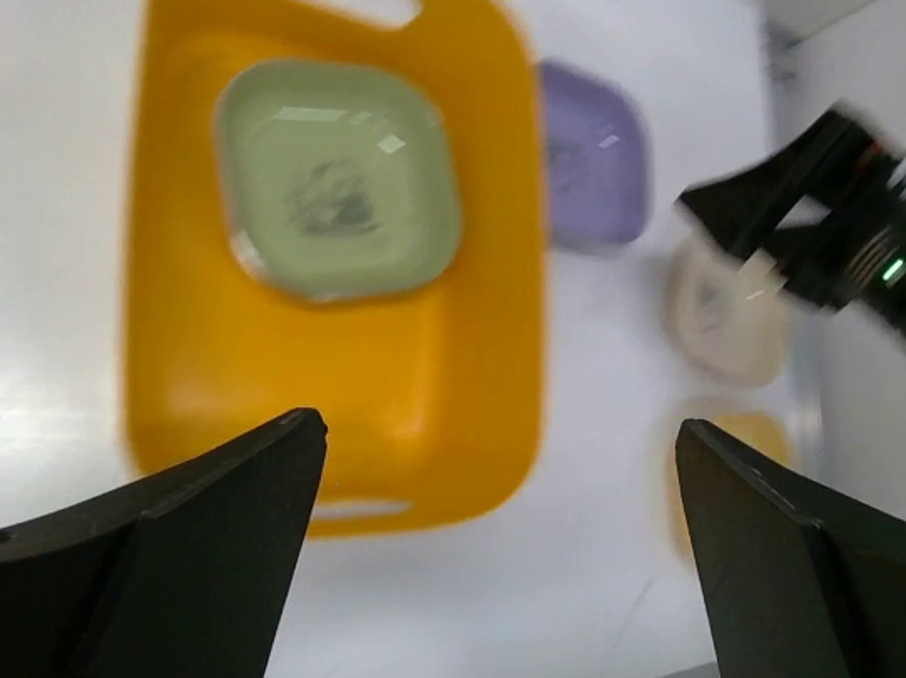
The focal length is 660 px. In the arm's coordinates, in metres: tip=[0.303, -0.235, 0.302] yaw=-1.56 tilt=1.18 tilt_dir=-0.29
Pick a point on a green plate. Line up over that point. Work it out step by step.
Green plate: at (340, 181)
Where the gripper would land: (223, 463)
Gap right in the picture: about 0.050 m
Gap up in the picture: about 0.182 m
Picture right, in the arm's axes = (cos(yaw), sin(yaw)) = (cos(-1.56), sin(-1.56)) = (0.011, -1.000)
Picture up, in the arm's axes = (-sin(yaw), cos(yaw)) = (1.000, 0.011)
Move = gap right * picture right + gap up * picture up = 0.050 * (0.011, -1.000) + 0.182 * (1.000, 0.011) = (0.183, -0.048) m
Goal = tip + move = (0.303, -0.235) + (0.183, -0.048) = (0.486, -0.283) m
Distance to move = sqrt(0.183^2 + (-0.048)^2) = 0.189 m
Lined up before moving (within 0.02 m)? 0.189 >= 0.02, so no
